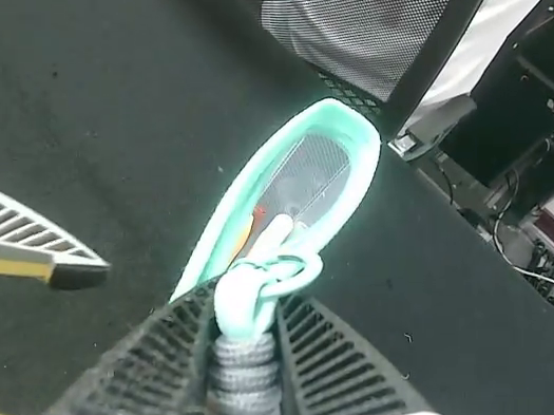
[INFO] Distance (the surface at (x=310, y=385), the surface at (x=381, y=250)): 36.4 cm
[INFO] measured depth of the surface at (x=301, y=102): 52.1 cm
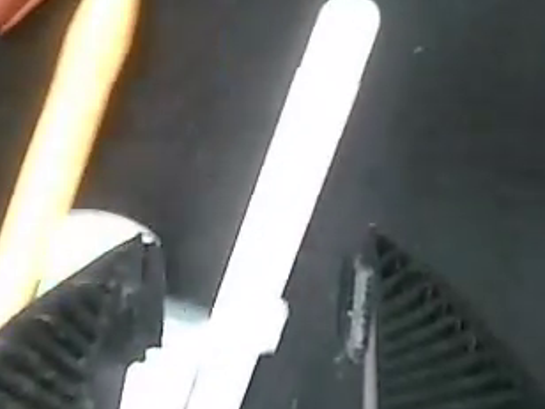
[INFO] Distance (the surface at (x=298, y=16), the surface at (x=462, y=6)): 3.2 cm
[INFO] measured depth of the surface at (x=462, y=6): 15.7 cm
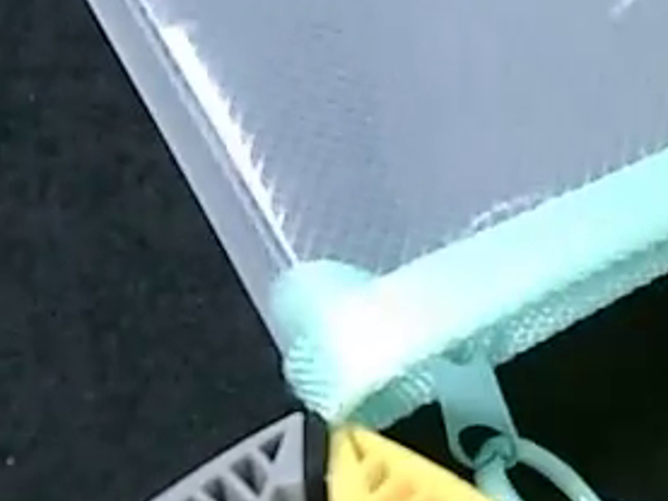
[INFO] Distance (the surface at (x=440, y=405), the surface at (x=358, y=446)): 2.3 cm
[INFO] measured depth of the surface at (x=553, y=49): 15.8 cm
